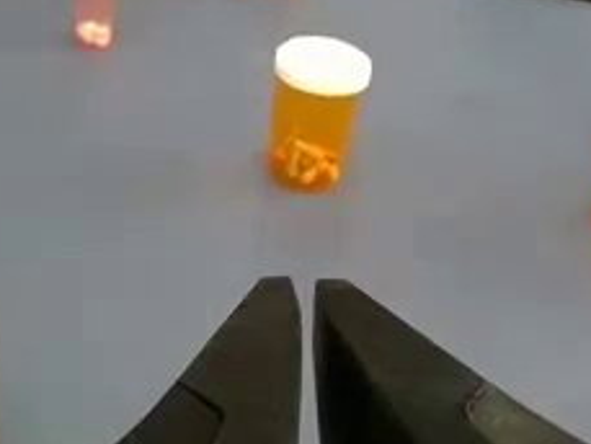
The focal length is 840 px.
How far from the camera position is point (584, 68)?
57.1cm

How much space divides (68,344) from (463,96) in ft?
0.986

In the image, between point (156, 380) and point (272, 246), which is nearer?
point (156, 380)

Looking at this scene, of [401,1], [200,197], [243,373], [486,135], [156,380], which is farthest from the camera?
[401,1]

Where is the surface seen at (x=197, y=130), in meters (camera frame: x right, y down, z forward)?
(-0.053, -0.049, 0.448)

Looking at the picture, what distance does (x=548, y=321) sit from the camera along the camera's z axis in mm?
375

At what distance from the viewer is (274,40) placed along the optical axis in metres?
0.542

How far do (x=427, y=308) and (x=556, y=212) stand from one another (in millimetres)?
111

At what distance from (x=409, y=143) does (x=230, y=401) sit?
1.331 ft

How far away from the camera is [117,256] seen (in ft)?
1.193

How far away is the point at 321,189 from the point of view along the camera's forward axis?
0.422 m

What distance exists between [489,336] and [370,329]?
0.283 metres

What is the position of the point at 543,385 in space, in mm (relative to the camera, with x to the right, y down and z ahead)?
(98, 65, 344)

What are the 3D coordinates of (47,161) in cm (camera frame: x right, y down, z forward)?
(-12.2, -3.0, 40.6)

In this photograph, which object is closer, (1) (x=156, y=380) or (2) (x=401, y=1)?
(1) (x=156, y=380)

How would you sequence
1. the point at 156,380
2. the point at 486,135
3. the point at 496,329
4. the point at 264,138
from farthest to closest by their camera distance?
the point at 486,135
the point at 264,138
the point at 496,329
the point at 156,380

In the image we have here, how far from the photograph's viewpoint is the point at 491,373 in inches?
13.62

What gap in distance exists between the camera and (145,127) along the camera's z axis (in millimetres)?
443

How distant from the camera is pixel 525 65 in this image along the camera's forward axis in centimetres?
56.2

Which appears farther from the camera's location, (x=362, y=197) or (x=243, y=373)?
(x=362, y=197)

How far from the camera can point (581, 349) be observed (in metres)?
0.364

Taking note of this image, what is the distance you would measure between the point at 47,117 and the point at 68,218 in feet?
0.277
